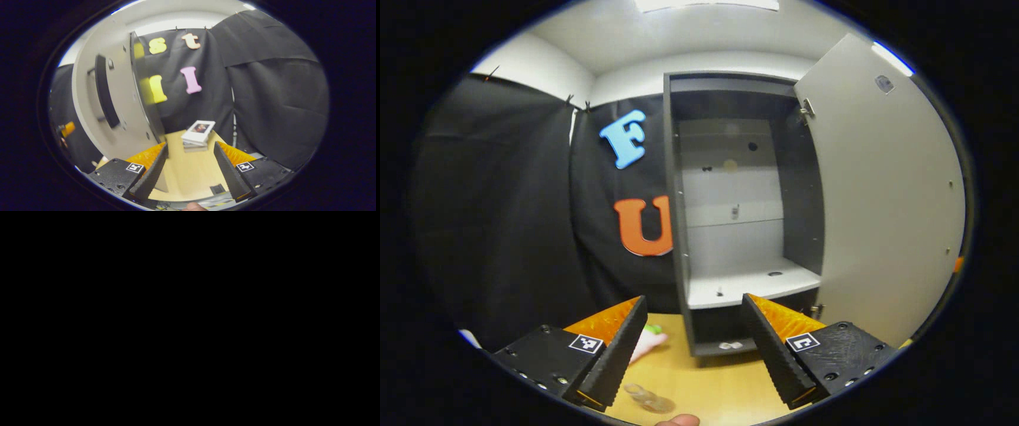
range to the surface at (236, 72): 85.9 centimeters
the surface at (264, 103) camera depth: 66.6 centimeters
the surface at (184, 122) depth (from camera): 103.1 centimeters
true distance the surface at (236, 72) to the surface at (264, 103): 47.0 centimeters
the surface at (187, 174) observed depth: 36.4 centimeters
camera depth of the surface at (231, 44): 69.2 centimeters
depth of the surface at (208, 100): 103.7 centimeters
